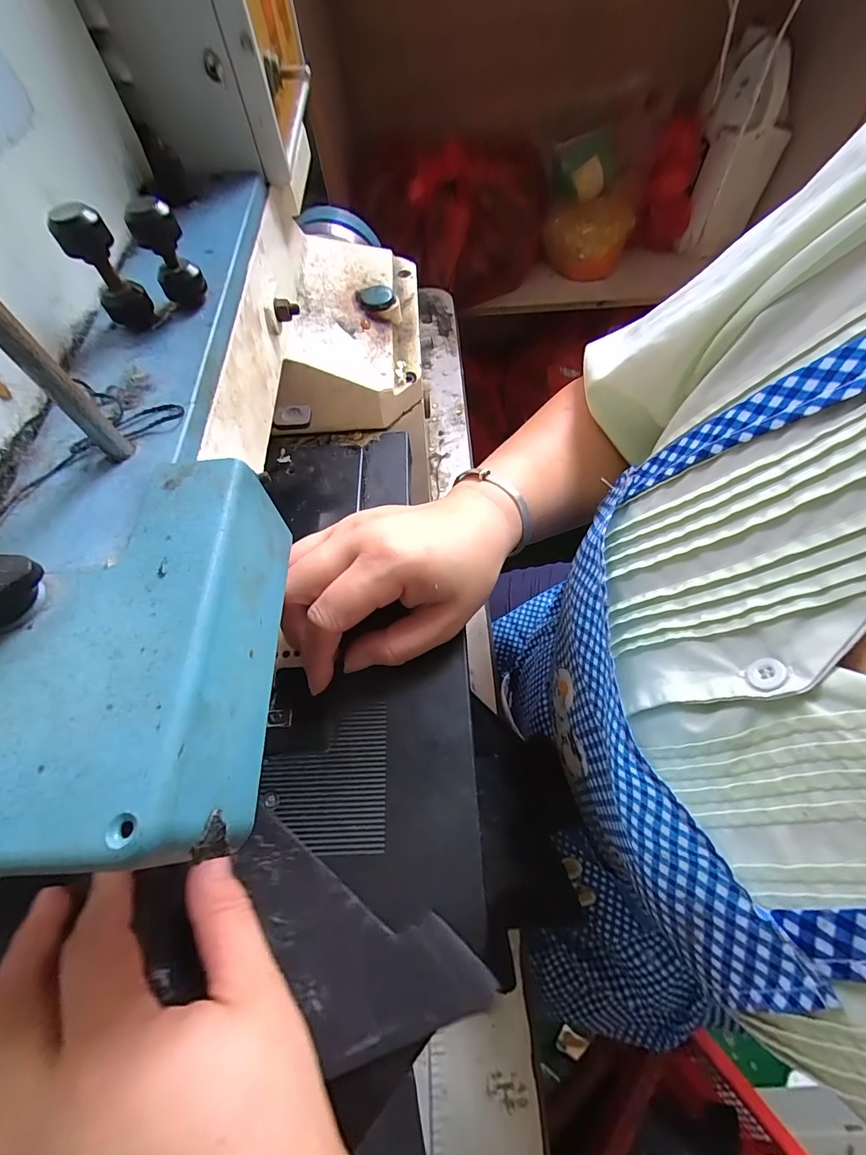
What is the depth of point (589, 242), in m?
0.81
